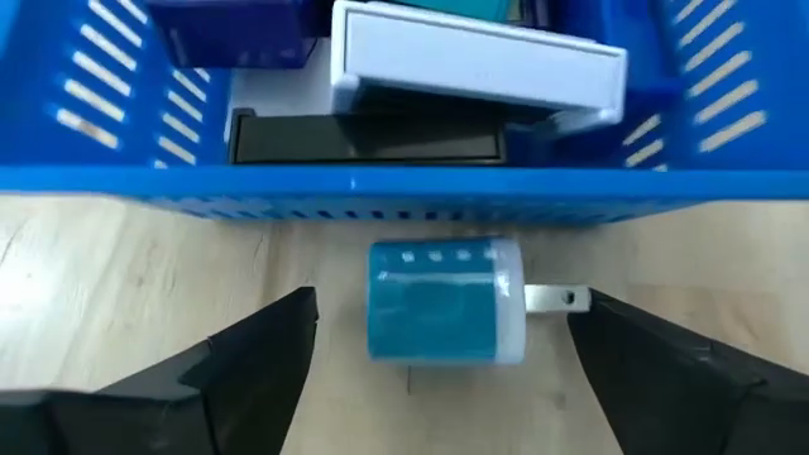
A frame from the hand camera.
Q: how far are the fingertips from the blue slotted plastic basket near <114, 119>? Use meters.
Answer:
Close to 0.091 metres.
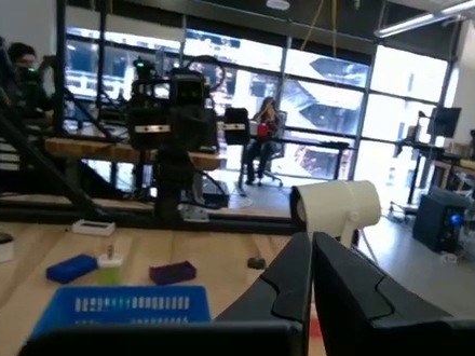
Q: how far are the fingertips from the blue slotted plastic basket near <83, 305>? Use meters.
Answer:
Close to 0.362 metres.
